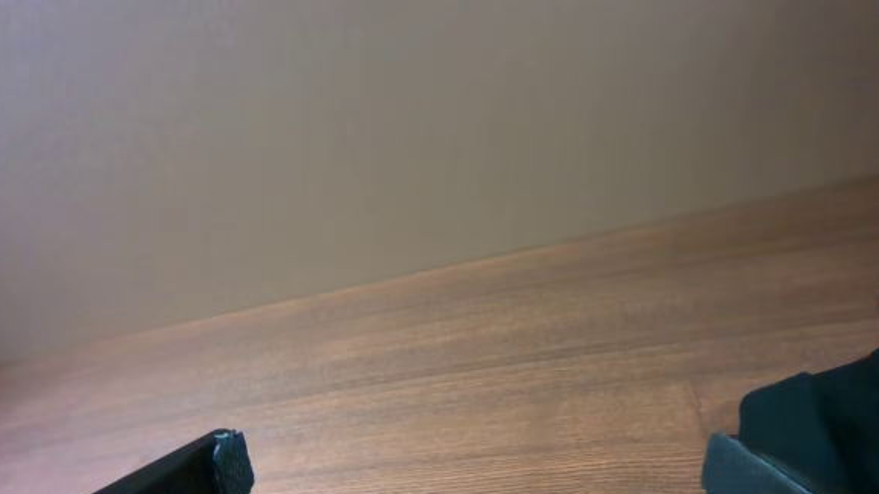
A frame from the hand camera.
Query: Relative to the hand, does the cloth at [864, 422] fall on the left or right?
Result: Right
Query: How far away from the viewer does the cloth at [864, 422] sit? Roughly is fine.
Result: About 28 cm
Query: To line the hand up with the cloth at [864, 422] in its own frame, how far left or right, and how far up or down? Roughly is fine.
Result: Right 22 cm and down 12 cm
